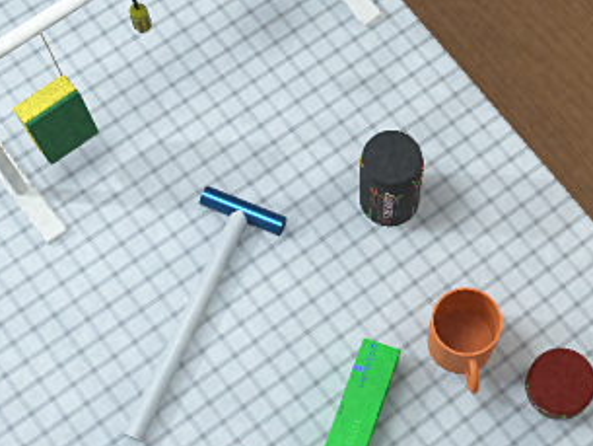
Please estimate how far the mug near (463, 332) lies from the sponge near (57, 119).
0.55 metres.

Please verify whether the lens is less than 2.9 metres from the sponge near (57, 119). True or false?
True.

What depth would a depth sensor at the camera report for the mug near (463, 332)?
1.48 metres.

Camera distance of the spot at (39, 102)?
1.42 metres.

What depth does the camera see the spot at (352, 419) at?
1.42 metres.

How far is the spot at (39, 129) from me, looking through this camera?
1.43 metres.

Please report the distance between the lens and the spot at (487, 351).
1.39 metres.

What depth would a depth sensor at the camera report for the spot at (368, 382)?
1.43 metres.

